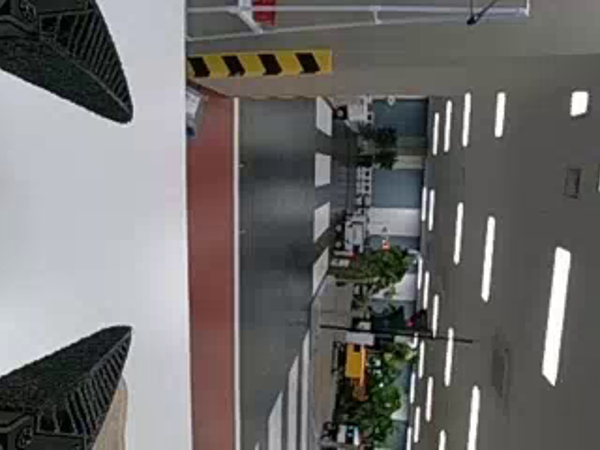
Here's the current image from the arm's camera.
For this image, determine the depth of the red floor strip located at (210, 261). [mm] 2832 mm
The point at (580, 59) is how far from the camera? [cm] 174.9 cm
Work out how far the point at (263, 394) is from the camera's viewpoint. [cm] 419.8 cm
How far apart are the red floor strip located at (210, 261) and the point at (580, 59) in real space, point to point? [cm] 233.7 cm
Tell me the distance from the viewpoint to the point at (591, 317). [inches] 124.1 in
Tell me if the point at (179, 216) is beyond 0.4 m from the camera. yep
